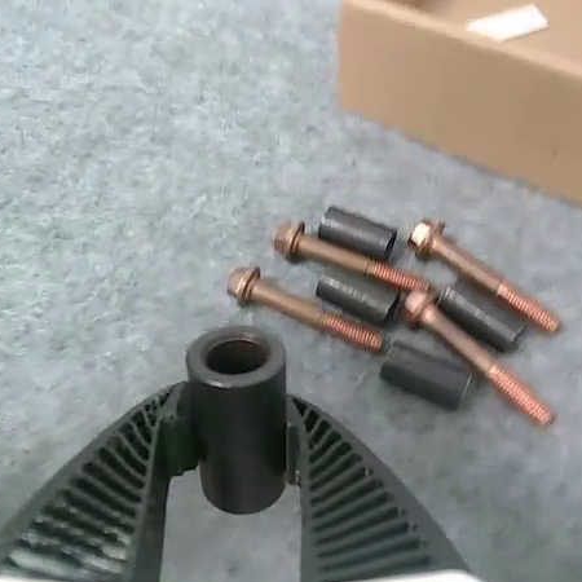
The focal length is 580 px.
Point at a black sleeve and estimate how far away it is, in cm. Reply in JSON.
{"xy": [236, 389], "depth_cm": 11.3}
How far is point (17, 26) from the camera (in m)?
0.399
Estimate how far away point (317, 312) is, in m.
0.259
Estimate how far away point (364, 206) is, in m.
0.298
